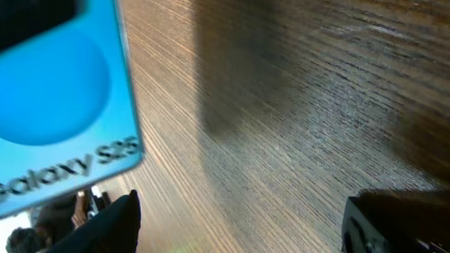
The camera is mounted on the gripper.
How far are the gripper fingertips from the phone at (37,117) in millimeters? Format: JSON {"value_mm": 88}
